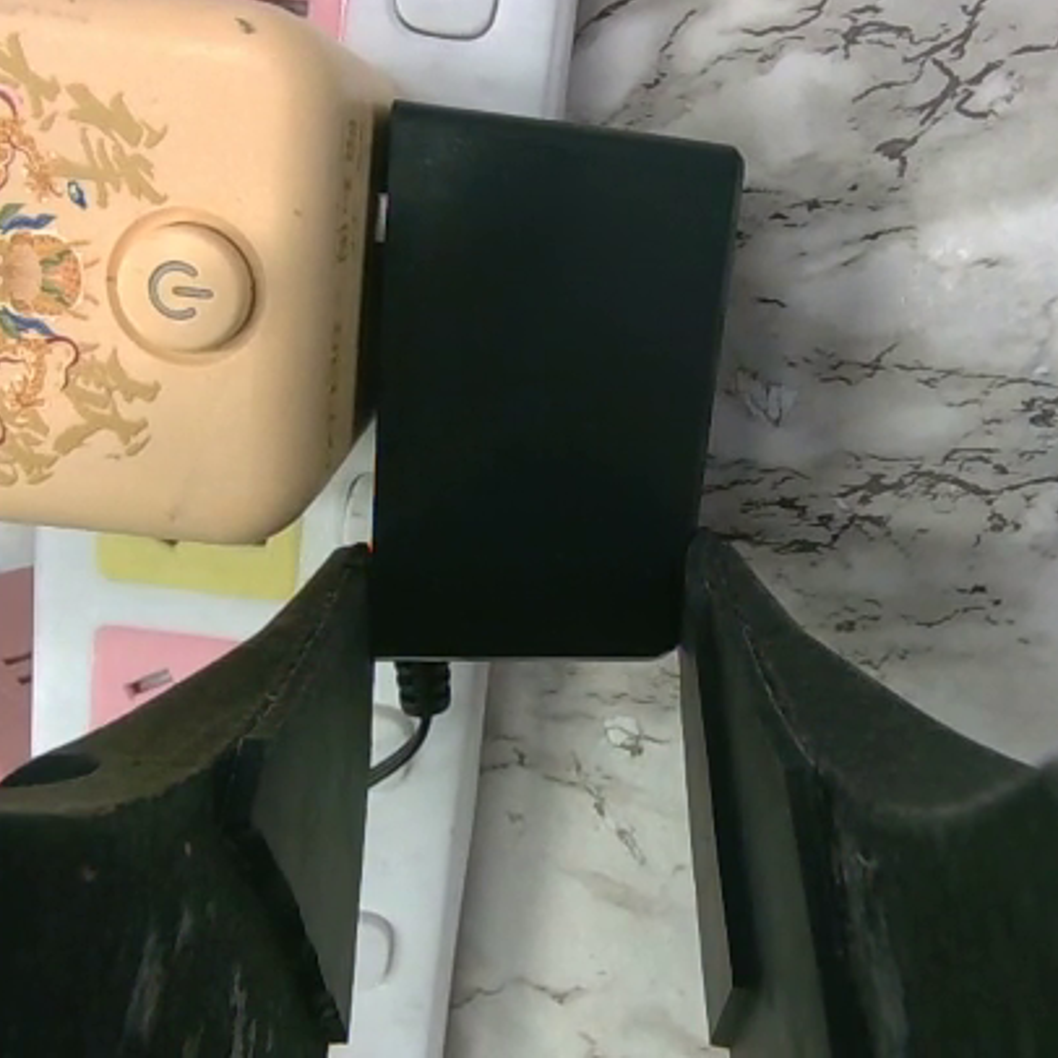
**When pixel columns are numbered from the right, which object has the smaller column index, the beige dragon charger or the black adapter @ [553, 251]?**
the black adapter

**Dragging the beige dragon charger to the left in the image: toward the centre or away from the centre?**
away from the centre

